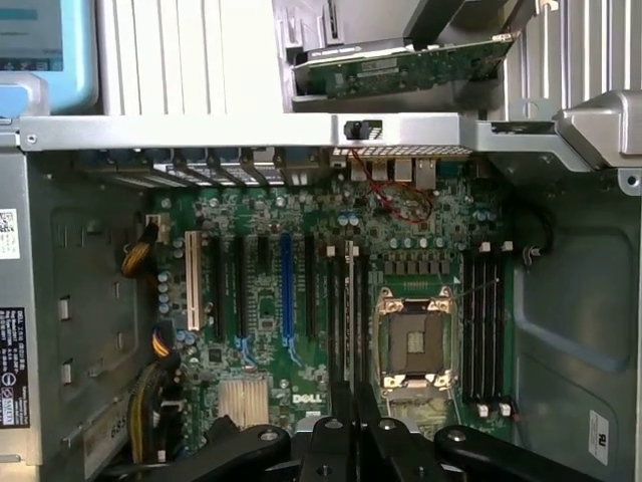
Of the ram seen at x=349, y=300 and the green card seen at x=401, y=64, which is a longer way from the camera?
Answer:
the ram
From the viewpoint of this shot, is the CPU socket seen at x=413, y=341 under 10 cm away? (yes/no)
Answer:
no
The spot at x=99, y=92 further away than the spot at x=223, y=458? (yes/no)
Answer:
yes
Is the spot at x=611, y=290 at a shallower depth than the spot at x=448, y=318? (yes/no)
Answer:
yes
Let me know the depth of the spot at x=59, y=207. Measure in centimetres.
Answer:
22.6 cm
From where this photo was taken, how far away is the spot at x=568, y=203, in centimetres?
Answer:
28.4 cm
